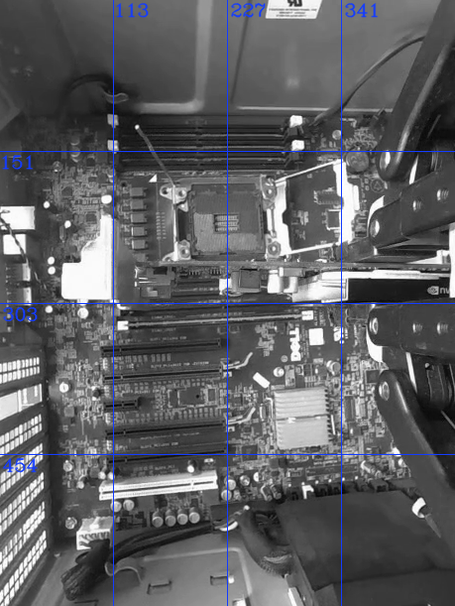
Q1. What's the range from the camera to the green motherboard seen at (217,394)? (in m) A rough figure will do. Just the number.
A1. 0.30

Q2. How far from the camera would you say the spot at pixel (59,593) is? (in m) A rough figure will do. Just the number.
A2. 0.24

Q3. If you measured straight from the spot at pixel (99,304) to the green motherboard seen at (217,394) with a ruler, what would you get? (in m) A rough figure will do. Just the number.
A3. 0.11

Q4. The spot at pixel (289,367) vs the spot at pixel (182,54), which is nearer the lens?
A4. spot at pixel (182,54)

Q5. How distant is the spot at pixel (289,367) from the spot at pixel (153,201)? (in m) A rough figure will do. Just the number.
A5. 0.17

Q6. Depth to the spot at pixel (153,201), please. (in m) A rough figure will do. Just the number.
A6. 0.31

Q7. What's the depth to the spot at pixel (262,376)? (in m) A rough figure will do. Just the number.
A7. 0.31

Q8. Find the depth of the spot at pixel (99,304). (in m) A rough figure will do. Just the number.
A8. 0.30

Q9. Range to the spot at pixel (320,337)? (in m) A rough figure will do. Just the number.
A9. 0.31

